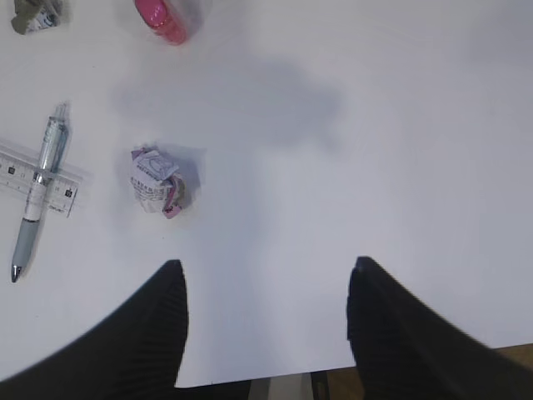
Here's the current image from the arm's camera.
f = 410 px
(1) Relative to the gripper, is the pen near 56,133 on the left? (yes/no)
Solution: Yes.
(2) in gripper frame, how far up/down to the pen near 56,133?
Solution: Down by 2.4 centimeters.
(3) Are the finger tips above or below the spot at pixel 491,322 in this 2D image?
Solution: Above.
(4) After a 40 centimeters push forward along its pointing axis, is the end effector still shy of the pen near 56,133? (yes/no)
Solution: No.
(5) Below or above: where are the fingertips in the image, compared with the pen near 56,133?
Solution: Below.
